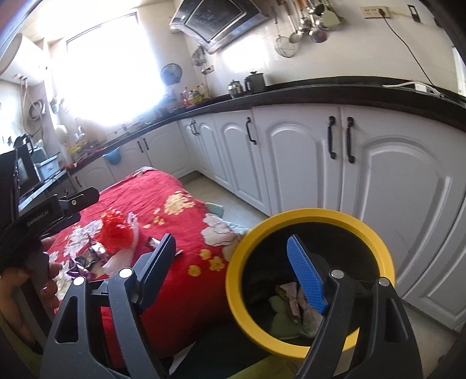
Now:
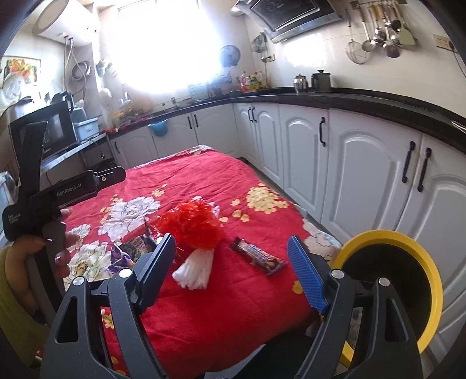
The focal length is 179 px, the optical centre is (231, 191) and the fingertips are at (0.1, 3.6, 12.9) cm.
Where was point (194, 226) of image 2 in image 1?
[110, 231]
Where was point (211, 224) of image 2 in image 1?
[120, 227]
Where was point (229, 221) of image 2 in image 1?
[150, 226]
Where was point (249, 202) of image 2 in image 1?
[165, 208]
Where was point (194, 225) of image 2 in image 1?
[110, 230]
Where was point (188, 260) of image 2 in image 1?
[112, 258]
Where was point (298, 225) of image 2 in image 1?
[199, 219]
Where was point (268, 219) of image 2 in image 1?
[176, 219]
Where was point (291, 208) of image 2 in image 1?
[198, 206]
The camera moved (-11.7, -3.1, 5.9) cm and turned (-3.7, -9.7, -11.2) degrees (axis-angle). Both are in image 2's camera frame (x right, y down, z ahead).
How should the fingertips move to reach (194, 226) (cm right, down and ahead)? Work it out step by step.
In image 1: (110, 231)
Lens distortion: too large to triangulate
Estimated depth ≈ 21.6 cm
Right of the camera ≈ -4.6 cm
Down from the camera ≈ 4.4 cm
From the fingertips = (right, down, depth) − fingertips = (-4.6, 4.4, 21.6) − (0.1, 3.6, 12.9) = (-4.7, 0.8, 8.7) cm
Between the fingers? no
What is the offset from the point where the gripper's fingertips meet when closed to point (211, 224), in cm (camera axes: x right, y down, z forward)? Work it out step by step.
In image 1: (120, 227)
Lens distortion: too large to triangulate
Estimated depth ≈ 21.5 cm
Right of the camera ≈ -2.5 cm
Down from the camera ≈ 4.1 cm
From the fingertips = (right, down, depth) − fingertips = (-2.5, 4.1, 21.5) − (0.1, 3.6, 12.9) = (-2.6, 0.5, 8.6) cm
Between the fingers? no
